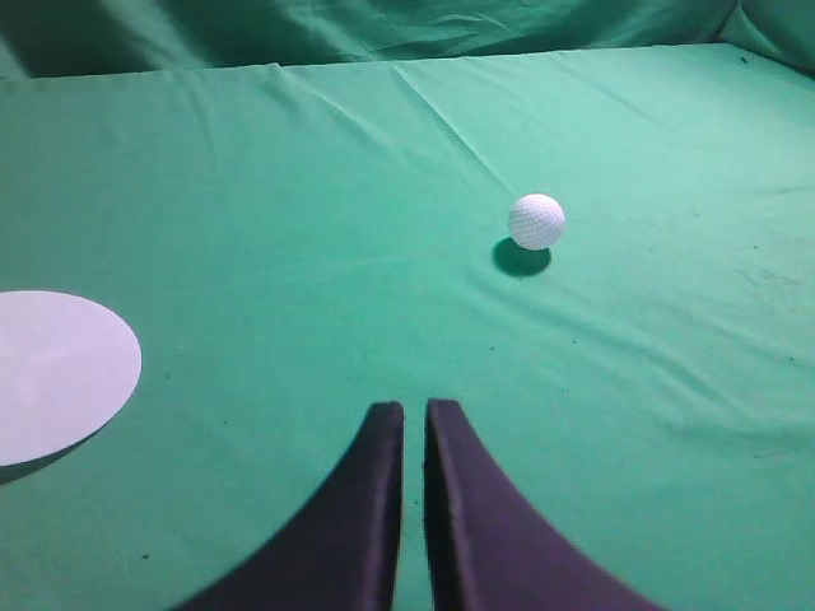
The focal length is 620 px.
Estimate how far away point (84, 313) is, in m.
0.357
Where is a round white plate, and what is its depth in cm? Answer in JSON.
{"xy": [69, 353], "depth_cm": 33.3}
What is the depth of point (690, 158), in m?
0.600
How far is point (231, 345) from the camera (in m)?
0.356
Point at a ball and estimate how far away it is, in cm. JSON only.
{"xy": [536, 217], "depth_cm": 42.9}
